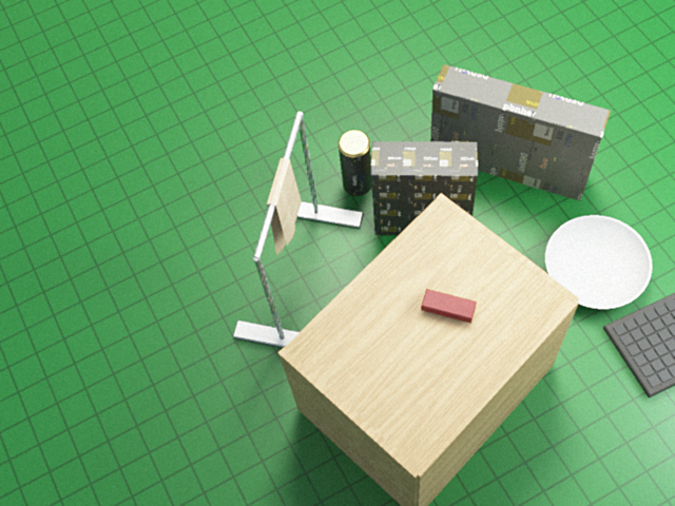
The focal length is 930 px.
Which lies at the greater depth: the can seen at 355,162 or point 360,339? the can seen at 355,162
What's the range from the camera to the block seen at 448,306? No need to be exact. 124 cm
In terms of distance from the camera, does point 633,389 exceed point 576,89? no
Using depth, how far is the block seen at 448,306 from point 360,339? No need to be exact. 13 cm
